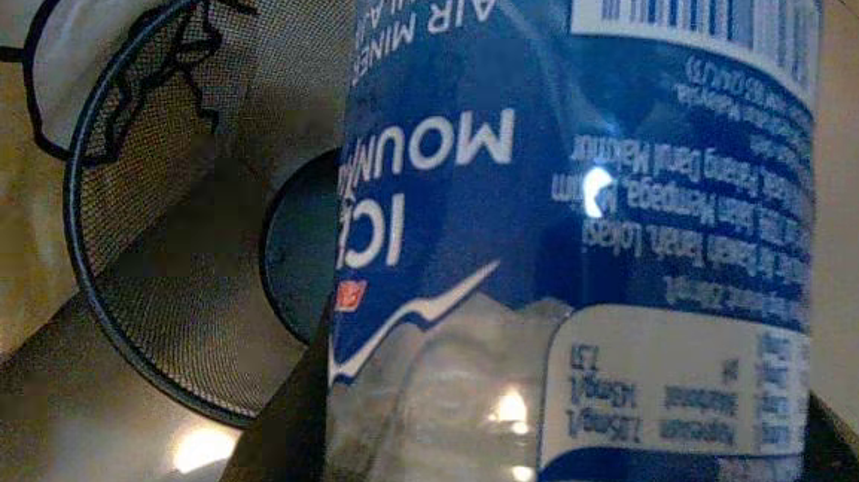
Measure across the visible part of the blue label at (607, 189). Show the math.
True size ≈ 5.5 cm
Edge pixels: (340, 179), (813, 198)
Size in the image = √((813 - 340)² + (198 - 179)²) = 473 px
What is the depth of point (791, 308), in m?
0.07
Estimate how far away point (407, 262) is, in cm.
6.2
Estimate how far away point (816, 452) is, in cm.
6.8
